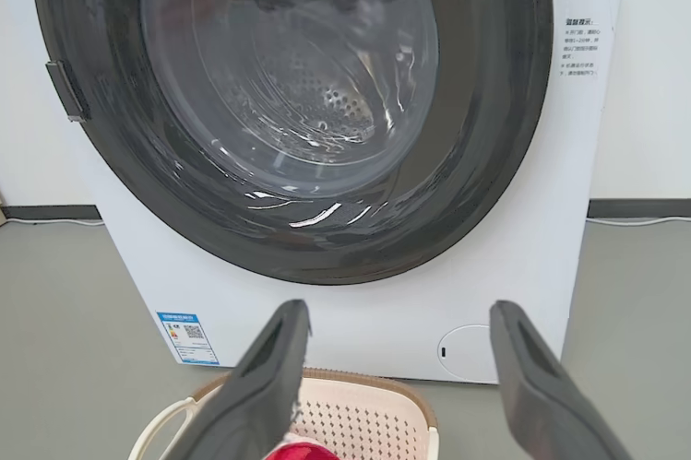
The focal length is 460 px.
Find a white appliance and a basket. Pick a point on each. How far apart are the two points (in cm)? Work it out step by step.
White appliance: at (328, 67), depth ≈ 50.5 cm
Basket: at (365, 415), depth ≈ 55.0 cm
Offset across the image ≈ 40.1 cm
Depth offset = 55.0 - 50.5 = 4.5 cm
Total distance = √(offset across the image² + depth offset²) = √(40.1² + 4.5²) = 40.4 cm
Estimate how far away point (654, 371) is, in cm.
70.0
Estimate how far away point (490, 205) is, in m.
0.50
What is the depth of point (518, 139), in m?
0.45
